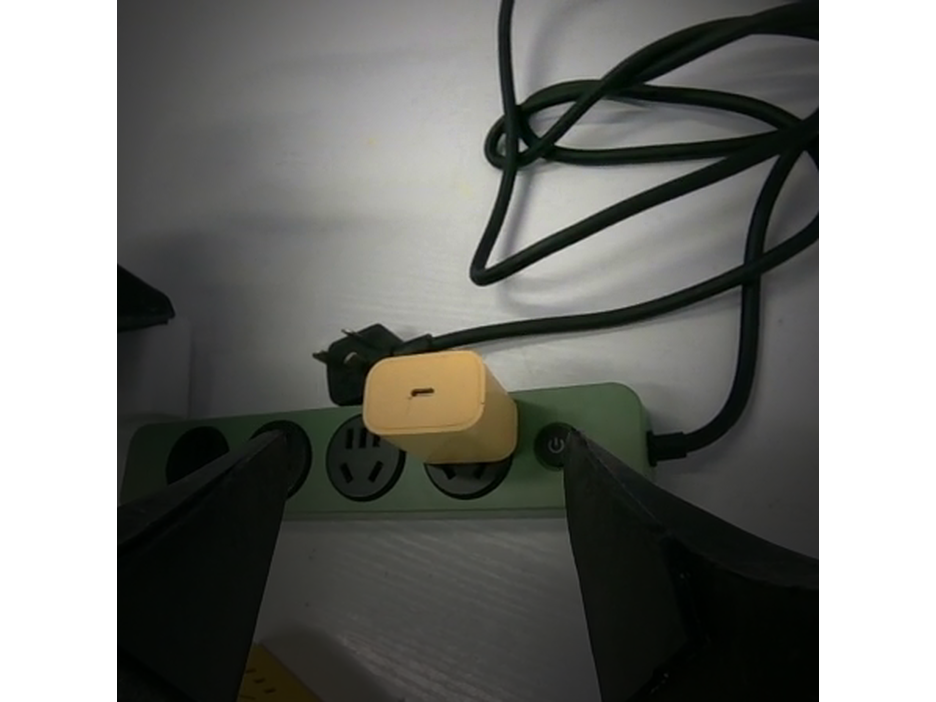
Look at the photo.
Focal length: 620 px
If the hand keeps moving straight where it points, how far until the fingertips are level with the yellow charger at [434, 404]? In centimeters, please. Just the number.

3.8

